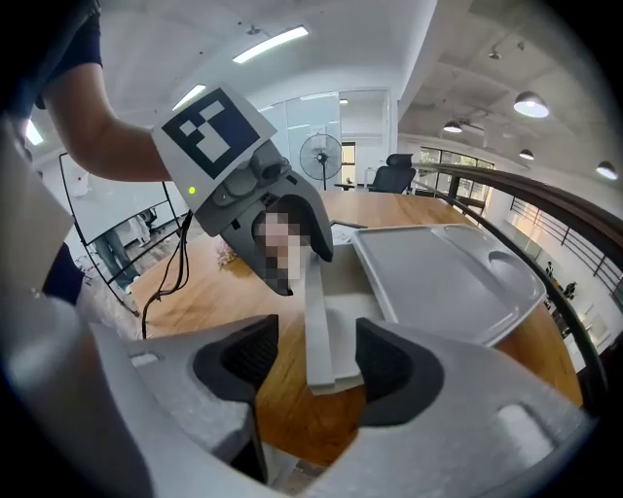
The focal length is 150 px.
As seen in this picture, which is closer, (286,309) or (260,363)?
(260,363)

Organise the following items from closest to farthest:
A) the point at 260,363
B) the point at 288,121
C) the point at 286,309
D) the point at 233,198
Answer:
the point at 260,363 → the point at 233,198 → the point at 286,309 → the point at 288,121

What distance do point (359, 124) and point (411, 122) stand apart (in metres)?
1.984

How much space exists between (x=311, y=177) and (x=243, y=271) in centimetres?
309.8

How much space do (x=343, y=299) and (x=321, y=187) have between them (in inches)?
124.76

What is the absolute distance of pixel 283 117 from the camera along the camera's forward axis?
2.583 metres

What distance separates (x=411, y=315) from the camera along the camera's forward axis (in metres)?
0.102

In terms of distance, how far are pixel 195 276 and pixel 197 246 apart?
175 mm

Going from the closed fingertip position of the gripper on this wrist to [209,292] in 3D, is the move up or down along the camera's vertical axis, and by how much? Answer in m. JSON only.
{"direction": "down", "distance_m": 0.037}

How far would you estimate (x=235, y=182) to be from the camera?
0.373ft

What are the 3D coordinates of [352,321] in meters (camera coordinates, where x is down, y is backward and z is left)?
(0.097, -0.170, -0.049)

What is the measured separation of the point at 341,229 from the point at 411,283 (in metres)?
0.289

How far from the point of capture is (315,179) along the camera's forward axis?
295.3cm

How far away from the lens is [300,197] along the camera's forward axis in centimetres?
15.6

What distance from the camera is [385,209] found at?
1.816ft

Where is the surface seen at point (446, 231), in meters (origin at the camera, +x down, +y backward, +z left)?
(-0.023, -0.204, -0.230)

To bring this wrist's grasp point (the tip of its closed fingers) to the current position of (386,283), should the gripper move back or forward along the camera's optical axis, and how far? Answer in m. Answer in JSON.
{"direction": "forward", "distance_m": 0.028}

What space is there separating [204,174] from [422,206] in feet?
2.541

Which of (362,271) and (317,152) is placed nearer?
(362,271)

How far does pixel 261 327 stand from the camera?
74 mm

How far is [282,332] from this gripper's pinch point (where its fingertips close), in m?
0.102

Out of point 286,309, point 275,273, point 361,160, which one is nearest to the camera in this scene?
point 275,273

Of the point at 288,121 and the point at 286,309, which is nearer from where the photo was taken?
the point at 286,309

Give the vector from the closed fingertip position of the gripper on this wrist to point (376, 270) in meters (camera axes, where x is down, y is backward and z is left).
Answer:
(-0.025, -0.042, -0.073)

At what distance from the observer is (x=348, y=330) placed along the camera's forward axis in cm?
16.2

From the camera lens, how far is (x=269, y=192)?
13.8 cm

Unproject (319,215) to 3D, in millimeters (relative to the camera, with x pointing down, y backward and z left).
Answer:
(-35, -168, -6)
